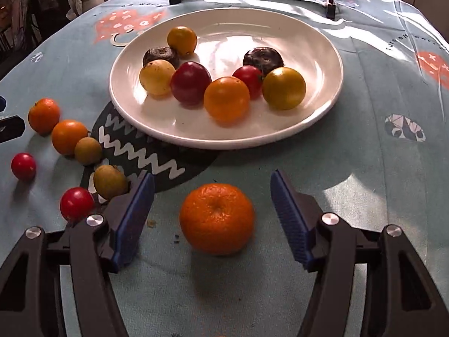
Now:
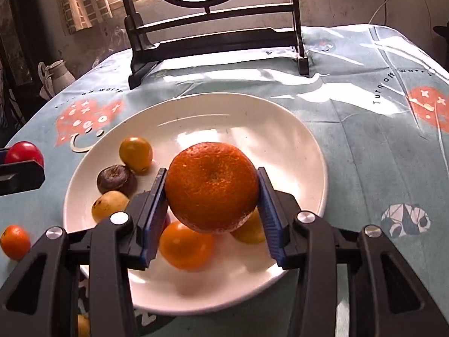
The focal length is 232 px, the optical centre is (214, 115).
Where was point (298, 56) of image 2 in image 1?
[327, 3]
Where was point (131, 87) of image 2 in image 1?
[172, 3]
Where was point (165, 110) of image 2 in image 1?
[208, 16]
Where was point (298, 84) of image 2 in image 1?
[324, 23]
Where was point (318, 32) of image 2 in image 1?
out of view
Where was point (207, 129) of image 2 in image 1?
[244, 35]
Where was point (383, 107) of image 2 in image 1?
[394, 53]
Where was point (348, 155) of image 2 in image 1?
[361, 74]
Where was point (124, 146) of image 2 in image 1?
[173, 32]
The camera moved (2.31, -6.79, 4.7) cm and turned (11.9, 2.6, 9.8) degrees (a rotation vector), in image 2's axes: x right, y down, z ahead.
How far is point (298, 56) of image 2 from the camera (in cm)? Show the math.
Match in image 1: (327, 3)
Lens distortion: too large to triangulate
Depth: about 38.4 cm
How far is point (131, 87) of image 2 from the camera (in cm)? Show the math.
Match in image 1: (172, 3)
Lens distortion: too large to triangulate
Depth: about 46.9 cm
